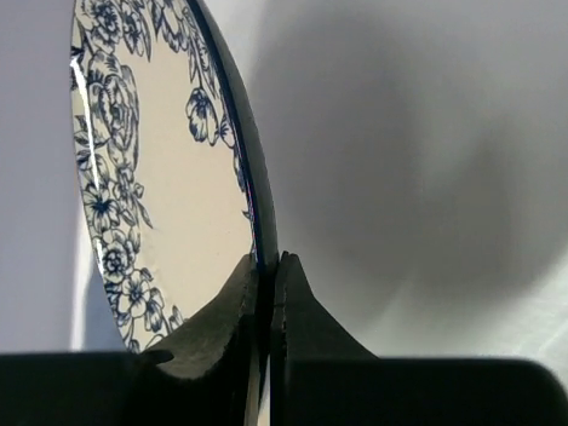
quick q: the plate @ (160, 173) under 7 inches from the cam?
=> no
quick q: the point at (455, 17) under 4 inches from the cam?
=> no
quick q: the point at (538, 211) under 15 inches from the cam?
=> yes
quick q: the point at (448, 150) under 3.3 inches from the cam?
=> no
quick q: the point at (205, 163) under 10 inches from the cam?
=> yes
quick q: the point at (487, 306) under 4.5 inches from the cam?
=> no
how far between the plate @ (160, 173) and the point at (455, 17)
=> 5.9 inches
